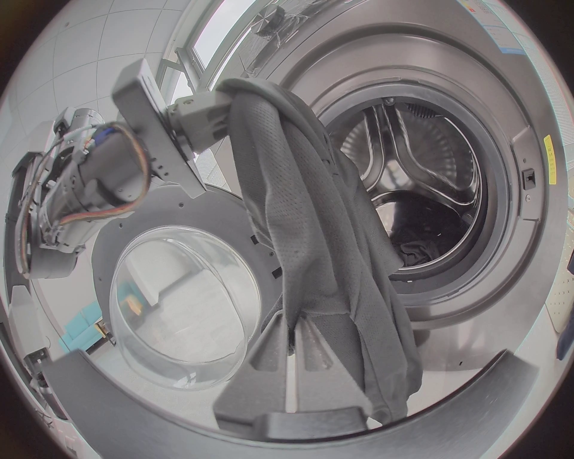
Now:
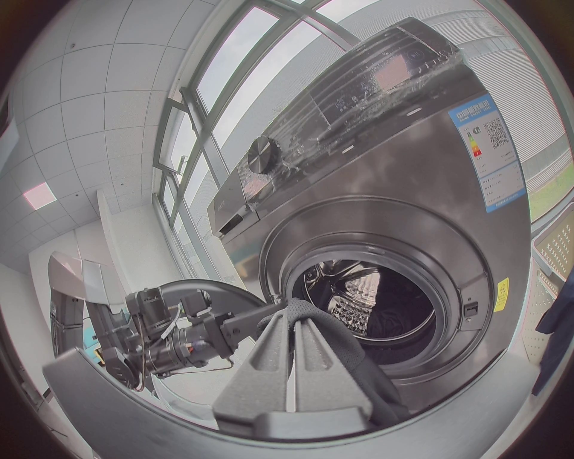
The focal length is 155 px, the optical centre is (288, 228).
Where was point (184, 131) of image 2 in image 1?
[180, 89]
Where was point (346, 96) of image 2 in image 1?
out of view
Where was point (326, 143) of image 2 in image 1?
out of view
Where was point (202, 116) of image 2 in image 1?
[199, 73]
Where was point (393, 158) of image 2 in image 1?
out of view
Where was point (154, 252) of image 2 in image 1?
hidden
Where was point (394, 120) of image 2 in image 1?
out of view
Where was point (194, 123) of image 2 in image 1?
[190, 80]
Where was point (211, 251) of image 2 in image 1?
hidden
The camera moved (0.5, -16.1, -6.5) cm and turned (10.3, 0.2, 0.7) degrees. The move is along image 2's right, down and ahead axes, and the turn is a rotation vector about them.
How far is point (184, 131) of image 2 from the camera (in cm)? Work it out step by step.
Match in image 1: (180, 89)
Lens distortion: too large to triangulate
Estimated depth ≈ 169.6 cm
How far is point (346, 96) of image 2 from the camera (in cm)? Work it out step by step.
Match in image 1: out of view, so can't triangulate
Estimated depth ≈ 13.1 cm
